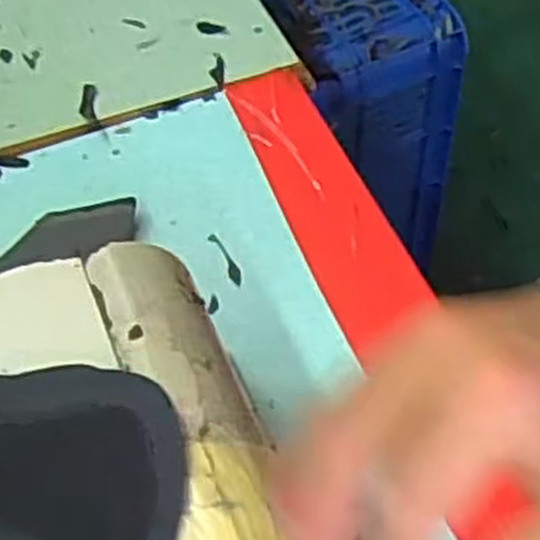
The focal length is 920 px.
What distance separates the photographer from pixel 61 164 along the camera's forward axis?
0.61 metres

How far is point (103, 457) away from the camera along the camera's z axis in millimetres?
322

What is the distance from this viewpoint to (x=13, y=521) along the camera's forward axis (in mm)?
311

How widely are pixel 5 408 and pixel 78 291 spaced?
0.189 feet

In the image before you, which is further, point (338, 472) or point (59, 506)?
point (59, 506)

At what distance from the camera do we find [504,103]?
1.72 metres

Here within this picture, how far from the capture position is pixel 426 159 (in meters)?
1.11

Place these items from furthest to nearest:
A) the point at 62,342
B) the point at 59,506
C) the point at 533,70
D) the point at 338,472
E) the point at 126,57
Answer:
the point at 533,70, the point at 126,57, the point at 62,342, the point at 59,506, the point at 338,472

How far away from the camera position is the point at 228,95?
64.1 cm

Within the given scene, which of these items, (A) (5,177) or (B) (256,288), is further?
(A) (5,177)

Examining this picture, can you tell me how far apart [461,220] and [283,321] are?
1037 millimetres

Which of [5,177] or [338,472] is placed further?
[5,177]

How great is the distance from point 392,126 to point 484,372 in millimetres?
833

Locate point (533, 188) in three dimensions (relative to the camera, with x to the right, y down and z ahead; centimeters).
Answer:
(45.5, -14.2, 157.5)

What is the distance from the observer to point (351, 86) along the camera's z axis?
3.157 feet

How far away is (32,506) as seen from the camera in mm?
313

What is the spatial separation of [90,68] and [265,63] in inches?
4.95

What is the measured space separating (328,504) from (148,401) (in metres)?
0.10

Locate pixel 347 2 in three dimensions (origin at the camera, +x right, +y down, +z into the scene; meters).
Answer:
(0.086, -0.299, 1.010)

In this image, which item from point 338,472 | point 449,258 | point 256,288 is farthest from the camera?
point 449,258

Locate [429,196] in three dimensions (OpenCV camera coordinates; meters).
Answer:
(0.199, -0.093, 1.145)

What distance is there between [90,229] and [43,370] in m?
0.23

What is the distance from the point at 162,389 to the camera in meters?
0.34
